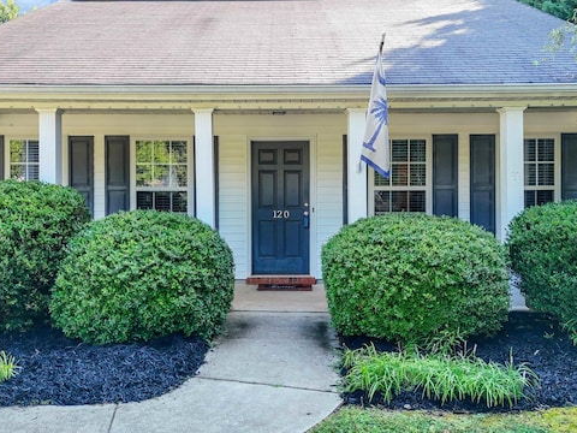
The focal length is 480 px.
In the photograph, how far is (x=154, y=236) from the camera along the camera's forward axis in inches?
178

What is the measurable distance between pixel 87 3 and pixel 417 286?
8977 mm

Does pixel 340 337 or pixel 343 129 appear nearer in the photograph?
pixel 340 337

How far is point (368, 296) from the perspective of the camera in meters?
4.39

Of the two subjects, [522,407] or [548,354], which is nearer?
[522,407]

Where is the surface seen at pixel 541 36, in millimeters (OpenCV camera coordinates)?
(3788, -2692, 7349)

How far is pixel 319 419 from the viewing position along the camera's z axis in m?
3.40

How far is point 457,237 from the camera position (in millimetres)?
4537

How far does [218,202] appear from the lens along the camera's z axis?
302 inches

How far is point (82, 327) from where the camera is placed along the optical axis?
14.3ft

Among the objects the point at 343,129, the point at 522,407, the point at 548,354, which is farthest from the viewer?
the point at 343,129

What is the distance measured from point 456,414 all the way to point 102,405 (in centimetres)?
259

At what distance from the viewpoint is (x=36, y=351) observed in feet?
14.1

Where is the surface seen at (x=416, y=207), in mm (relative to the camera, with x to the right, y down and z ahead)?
(2017, -142, 7696)

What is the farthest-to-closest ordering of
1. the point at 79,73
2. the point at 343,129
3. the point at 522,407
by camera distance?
the point at 343,129 → the point at 79,73 → the point at 522,407

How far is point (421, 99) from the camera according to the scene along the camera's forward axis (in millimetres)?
5815

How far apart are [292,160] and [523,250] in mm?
3837

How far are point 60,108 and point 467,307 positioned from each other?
16.9 ft

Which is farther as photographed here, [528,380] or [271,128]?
[271,128]

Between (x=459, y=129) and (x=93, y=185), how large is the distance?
19.1 feet

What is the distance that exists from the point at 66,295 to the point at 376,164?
11.1 feet

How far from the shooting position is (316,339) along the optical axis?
4926mm

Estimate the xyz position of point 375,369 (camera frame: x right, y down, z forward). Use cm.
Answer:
(69, 121, 384)
